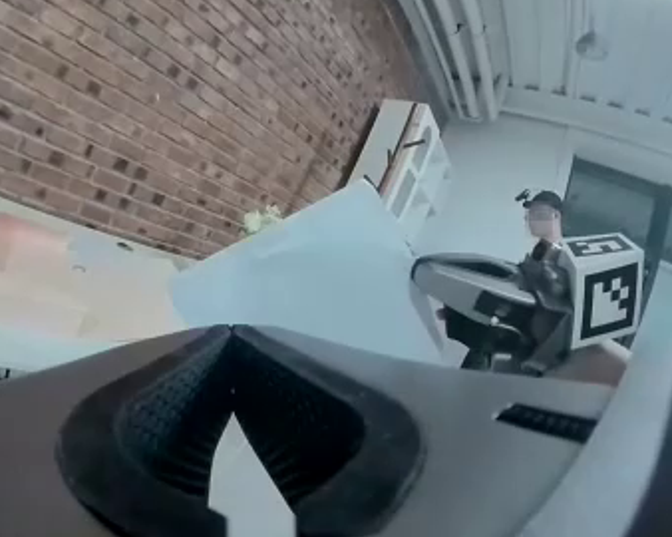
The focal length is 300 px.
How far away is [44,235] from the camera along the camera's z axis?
1.539ft

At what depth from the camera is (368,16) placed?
1.314 m

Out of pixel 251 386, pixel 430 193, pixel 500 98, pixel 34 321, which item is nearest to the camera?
pixel 251 386

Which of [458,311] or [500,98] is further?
[500,98]

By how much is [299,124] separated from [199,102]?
1.725ft

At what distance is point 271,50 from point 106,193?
2.740ft

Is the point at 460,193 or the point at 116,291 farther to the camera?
the point at 460,193

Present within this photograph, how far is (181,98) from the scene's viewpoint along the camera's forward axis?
768 mm

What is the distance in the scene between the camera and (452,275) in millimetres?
270

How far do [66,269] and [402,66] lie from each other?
7.064 ft

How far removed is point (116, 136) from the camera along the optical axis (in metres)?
0.662

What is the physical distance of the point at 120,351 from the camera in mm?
80

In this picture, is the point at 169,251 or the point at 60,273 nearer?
the point at 60,273

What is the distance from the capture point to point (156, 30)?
1.918 ft

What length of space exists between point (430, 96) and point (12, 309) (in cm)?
281.4

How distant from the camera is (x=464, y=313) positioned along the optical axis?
0.891 feet

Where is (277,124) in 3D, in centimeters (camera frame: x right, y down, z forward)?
(-22.3, -59.8, 114.6)

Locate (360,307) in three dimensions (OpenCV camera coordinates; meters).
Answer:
(0.022, 0.034, 0.279)

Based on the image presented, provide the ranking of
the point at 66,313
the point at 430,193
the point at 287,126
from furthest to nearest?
1. the point at 430,193
2. the point at 287,126
3. the point at 66,313

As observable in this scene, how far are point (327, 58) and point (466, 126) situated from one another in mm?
1904

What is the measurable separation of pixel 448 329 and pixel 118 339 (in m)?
0.482

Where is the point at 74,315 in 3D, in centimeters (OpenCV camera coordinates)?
(-39.2, 10.3, 36.7)

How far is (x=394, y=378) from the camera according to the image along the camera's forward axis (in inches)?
3.35
